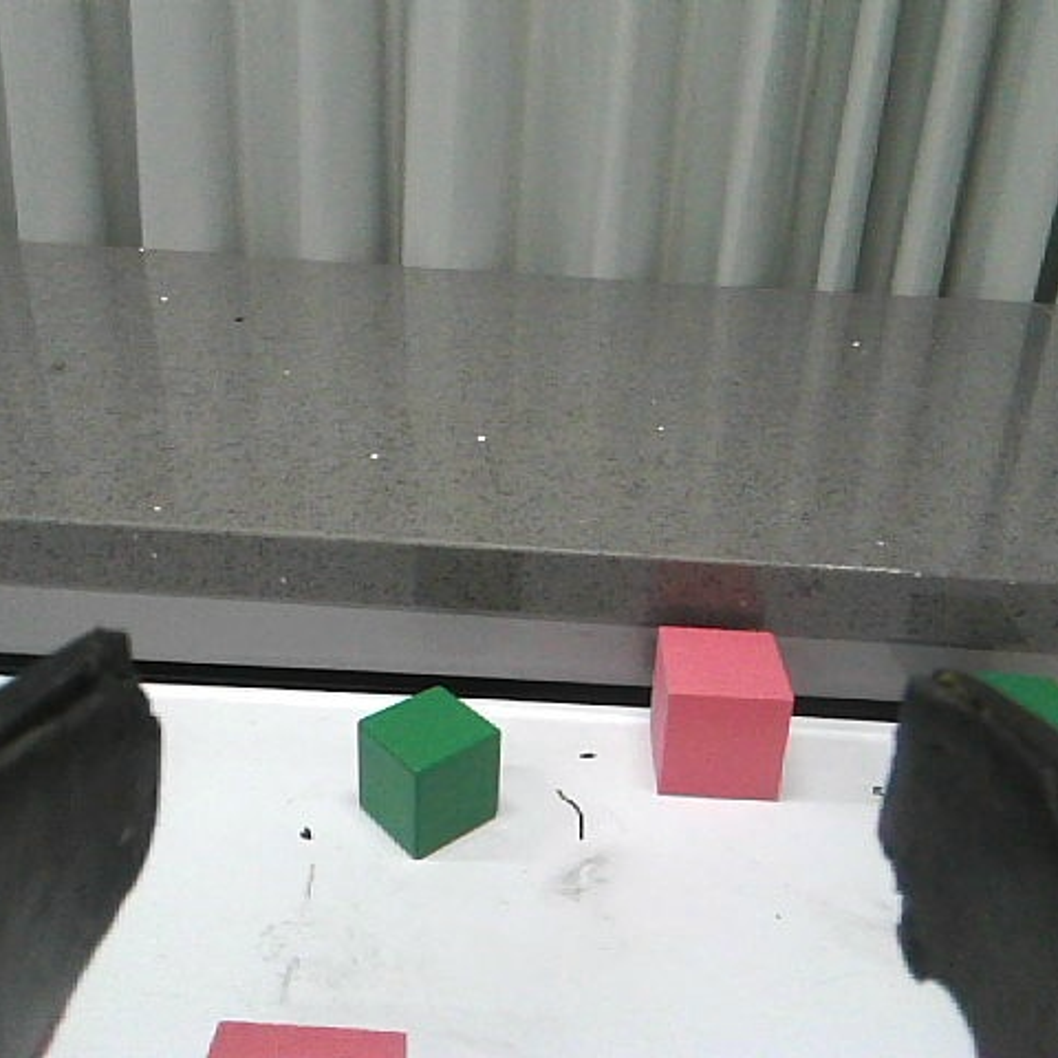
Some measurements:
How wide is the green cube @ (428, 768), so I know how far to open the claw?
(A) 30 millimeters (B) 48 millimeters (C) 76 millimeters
C
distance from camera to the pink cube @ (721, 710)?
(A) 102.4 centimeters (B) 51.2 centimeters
B
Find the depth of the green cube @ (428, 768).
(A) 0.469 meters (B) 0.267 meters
A
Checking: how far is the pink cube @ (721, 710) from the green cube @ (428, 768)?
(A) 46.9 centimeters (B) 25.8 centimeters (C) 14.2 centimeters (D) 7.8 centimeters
C
